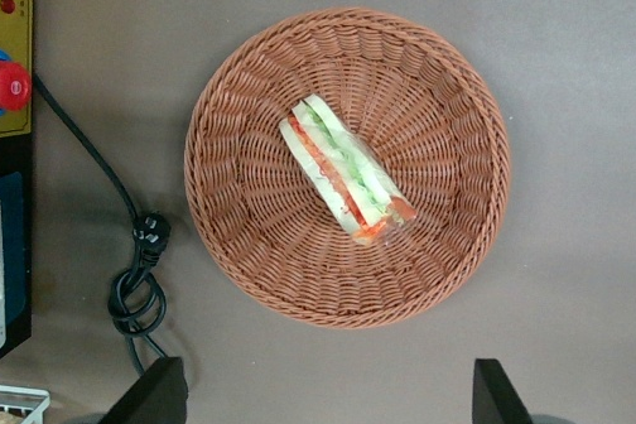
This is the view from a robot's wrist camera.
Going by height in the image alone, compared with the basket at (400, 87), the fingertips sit lower.
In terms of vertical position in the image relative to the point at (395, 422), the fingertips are further up.
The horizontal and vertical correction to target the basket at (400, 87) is 2 inches right and 5 inches up.
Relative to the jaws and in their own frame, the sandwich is 0 inches right, 1 inch up and 9 inches forward.
